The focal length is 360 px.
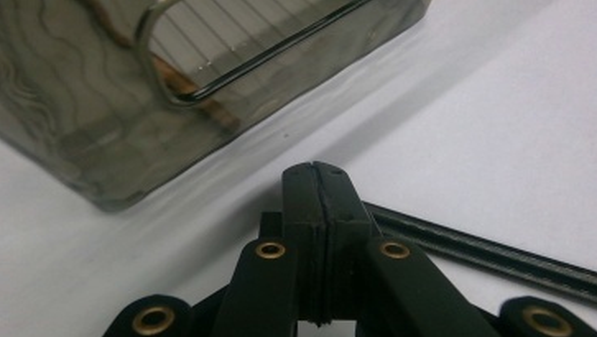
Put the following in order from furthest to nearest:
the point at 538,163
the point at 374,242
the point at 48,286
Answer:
the point at 538,163, the point at 48,286, the point at 374,242

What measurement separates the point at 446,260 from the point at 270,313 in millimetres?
76

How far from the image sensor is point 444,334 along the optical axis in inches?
2.00

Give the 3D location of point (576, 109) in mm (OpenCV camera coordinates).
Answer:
(102, -22, 136)

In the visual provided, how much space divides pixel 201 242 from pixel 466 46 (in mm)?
128

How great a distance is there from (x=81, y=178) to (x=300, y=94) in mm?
77

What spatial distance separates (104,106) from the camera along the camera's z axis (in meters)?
0.07

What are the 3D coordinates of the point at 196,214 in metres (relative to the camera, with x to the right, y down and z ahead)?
(-0.033, 0.015, 0.114)

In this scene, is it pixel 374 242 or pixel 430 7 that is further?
pixel 430 7

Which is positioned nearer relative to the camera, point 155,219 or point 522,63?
point 155,219

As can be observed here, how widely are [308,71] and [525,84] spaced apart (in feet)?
0.28

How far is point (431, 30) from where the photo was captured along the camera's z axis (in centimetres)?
15.1

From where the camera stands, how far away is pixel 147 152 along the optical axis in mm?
97

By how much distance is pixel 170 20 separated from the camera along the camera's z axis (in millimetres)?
148

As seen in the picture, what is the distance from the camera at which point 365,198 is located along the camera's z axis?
4.68 inches

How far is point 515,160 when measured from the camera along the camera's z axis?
126 millimetres

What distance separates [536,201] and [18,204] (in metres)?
0.17

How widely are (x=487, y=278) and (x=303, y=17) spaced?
0.12 metres

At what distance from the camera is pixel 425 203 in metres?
0.12

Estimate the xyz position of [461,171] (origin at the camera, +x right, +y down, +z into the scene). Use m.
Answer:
(0.055, 0.001, 0.124)

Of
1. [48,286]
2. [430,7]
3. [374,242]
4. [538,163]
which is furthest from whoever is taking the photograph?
[430,7]

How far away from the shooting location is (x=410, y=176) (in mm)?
123
